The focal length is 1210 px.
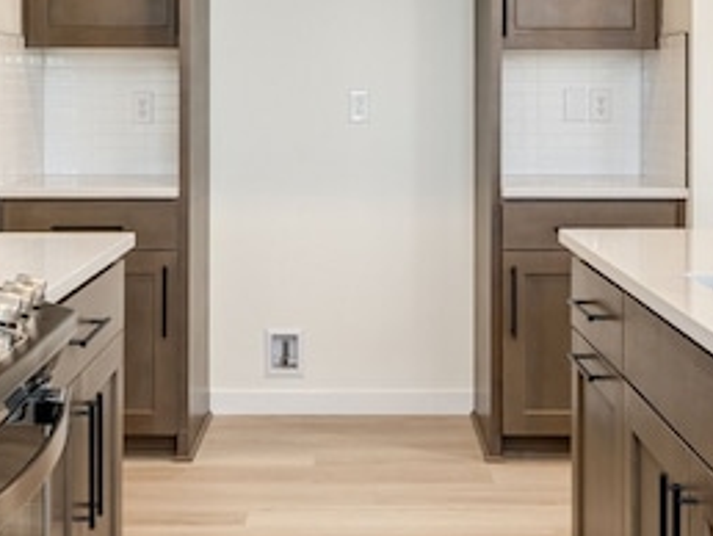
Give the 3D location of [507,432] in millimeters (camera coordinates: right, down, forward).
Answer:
(476, 512, 3911)

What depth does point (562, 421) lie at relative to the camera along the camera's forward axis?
12.7 ft

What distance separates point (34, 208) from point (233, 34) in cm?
100

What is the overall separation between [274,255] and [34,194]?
0.99 meters

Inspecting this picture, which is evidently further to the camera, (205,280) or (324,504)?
(205,280)

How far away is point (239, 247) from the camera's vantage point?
4.42 meters

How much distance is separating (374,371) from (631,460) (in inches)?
97.5

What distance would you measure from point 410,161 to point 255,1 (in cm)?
80

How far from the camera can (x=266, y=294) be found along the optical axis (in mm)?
4450

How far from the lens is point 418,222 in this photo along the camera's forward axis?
14.5 ft

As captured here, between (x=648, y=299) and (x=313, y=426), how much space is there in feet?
8.54

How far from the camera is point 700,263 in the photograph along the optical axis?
82.3 inches

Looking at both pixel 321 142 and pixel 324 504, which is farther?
pixel 321 142

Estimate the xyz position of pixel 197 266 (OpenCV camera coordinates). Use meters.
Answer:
(-0.53, -0.01, 4.09)

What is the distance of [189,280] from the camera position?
3.89 m

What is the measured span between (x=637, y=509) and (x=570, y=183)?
210 cm

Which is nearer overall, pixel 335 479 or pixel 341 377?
pixel 335 479

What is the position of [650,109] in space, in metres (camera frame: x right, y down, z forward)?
(1.02, -0.55, 4.16)

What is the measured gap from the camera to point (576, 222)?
382 cm

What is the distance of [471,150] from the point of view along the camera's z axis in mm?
4334

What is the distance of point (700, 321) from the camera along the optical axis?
5.09 ft
